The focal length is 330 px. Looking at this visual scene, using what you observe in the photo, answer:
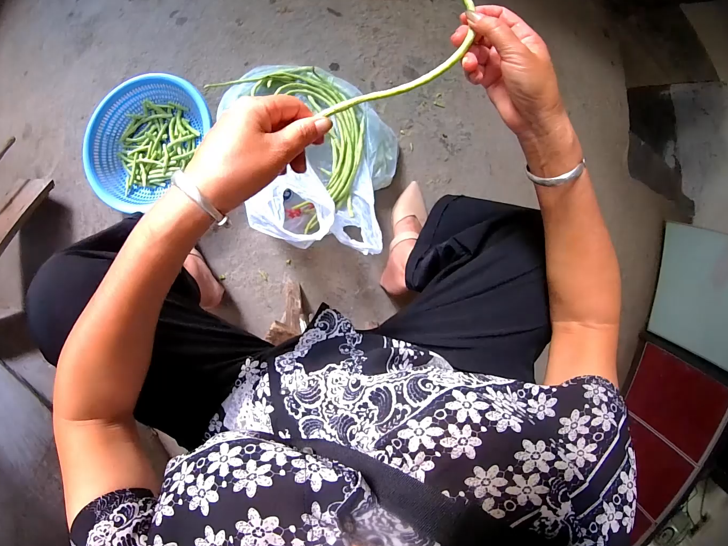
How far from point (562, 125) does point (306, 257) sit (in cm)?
57.1

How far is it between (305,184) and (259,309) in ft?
1.053

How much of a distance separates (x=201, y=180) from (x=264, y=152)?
0.044 metres

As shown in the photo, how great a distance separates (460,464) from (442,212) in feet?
1.525

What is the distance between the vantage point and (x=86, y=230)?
21.37 inches

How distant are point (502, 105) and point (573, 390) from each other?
0.238 m

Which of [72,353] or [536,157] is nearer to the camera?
[72,353]

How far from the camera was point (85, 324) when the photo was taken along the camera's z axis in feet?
0.534

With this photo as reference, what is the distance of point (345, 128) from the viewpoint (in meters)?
0.591

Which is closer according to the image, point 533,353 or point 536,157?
point 536,157

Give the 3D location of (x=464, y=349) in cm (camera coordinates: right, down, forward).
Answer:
(12.2, 9.0, 37.4)

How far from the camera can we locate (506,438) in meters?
0.175

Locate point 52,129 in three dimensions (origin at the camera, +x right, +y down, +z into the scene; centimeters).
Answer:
(-71.3, -34.6, 44.5)

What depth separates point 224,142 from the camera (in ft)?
0.598

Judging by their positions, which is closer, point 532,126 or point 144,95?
point 532,126

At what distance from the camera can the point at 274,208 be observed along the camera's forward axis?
465mm

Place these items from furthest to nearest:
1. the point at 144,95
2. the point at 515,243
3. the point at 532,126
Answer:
the point at 144,95, the point at 515,243, the point at 532,126

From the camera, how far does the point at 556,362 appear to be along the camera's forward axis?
274 mm

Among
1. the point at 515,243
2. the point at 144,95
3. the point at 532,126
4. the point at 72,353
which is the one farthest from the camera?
the point at 144,95

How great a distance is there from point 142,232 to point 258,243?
1.640 feet

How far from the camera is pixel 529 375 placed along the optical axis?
0.371m

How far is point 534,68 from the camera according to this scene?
186 mm

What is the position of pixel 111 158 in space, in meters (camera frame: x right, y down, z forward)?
(-0.513, -0.243, 0.500)
